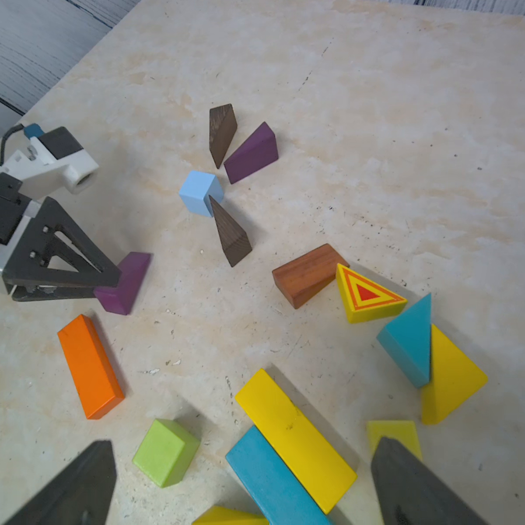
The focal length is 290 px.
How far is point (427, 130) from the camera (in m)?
0.285
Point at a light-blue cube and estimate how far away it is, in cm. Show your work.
Pixel: (201, 184)
Opposite edges: (192, 211), (212, 174)
Size in pixels = √((212 - 192)² + (211 - 174)²) = 42 px
Real size ≈ 4.1 cm
Depth = focal length · real size / size in pixels = 290 · 4.1 / 42 = 28.3 cm
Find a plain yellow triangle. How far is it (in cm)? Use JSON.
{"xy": [457, 378], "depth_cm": 17.8}
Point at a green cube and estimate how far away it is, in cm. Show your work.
Pixel: (169, 447)
Opposite edges: (142, 440), (188, 466)
Size in pixels = √((188 - 142)² + (466 - 440)²) = 53 px
Real size ≈ 3.6 cm
Depth = focal length · real size / size in pixels = 290 · 3.6 / 53 = 19.7 cm
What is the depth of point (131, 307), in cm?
28.0
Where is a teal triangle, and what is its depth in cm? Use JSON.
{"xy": [405, 336], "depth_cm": 19.4}
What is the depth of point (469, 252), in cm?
23.2
